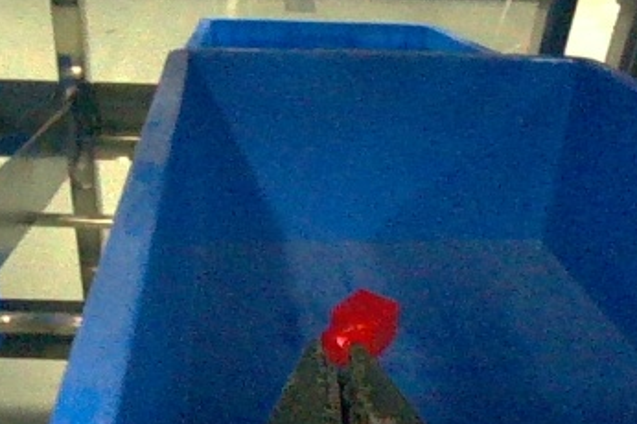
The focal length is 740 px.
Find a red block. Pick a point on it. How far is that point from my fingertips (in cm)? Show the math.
Where the fingertips would meet: at (325, 361), depth ≈ 10.1 cm
Red block: at (361, 321), depth ≈ 50.3 cm
Ahead = object depth - fingertip depth = 50.3 - 10.1 = 40.2 cm
Right of the fingertips ≈ 6.1 cm
Down from the fingertips ≈ 6.4 cm
Straight-line distance = sqrt(ahead^2 + right^2 + down^2) = sqrt(40.2^2 + 6.1^2 + 6.4^2) = 41.2 cm
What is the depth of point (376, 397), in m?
0.09
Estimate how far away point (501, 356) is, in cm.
51.4
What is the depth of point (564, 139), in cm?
63.7
